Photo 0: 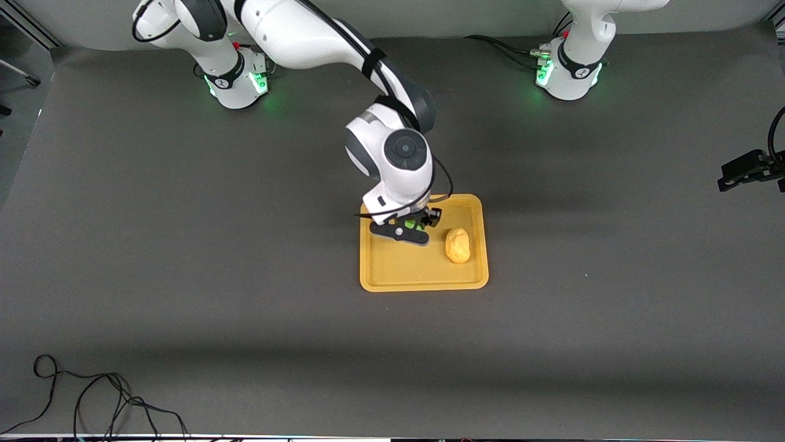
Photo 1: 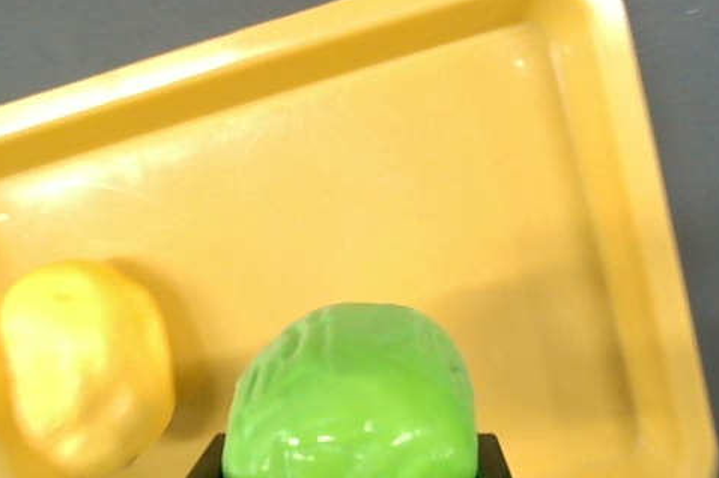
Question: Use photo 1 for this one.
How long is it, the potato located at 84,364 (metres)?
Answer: 0.088

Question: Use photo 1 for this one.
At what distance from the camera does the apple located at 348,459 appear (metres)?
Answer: 0.117

